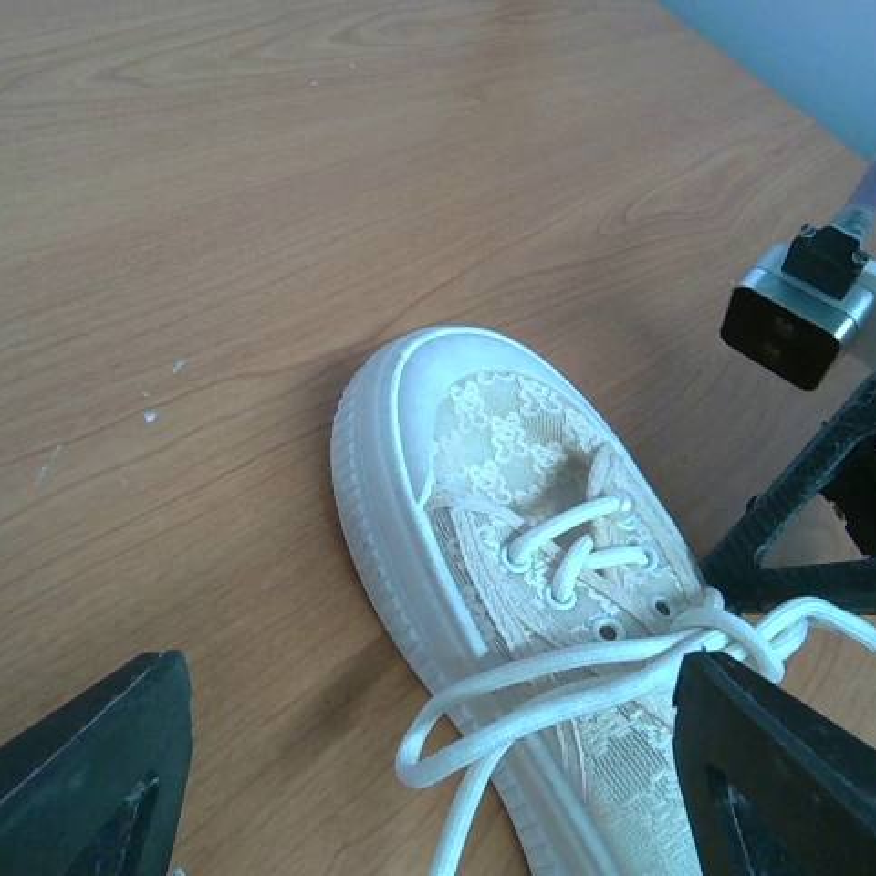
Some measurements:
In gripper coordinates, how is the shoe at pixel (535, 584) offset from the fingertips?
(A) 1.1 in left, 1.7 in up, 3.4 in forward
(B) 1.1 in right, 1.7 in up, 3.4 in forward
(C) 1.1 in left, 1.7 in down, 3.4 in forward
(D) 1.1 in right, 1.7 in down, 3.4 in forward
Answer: D
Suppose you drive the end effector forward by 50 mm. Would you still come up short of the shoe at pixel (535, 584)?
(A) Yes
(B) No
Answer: A
